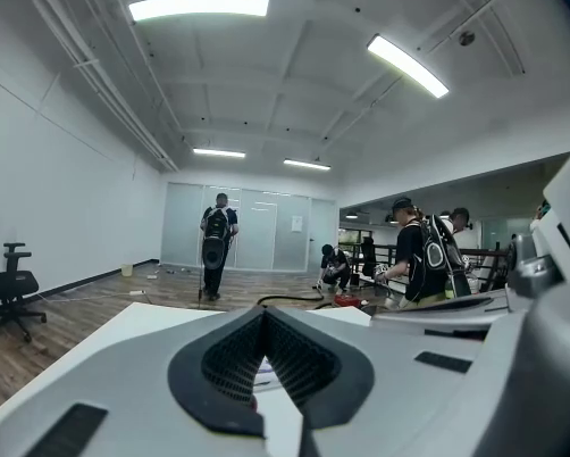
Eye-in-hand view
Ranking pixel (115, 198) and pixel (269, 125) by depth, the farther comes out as pixel (269, 125).
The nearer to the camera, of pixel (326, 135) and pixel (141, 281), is pixel (141, 281).
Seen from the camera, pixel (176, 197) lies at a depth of 13.4 feet.
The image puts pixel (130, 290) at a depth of 6.1 feet.
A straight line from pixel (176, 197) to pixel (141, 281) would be 8.5 feet long.
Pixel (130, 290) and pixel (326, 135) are 17.0 feet apart.
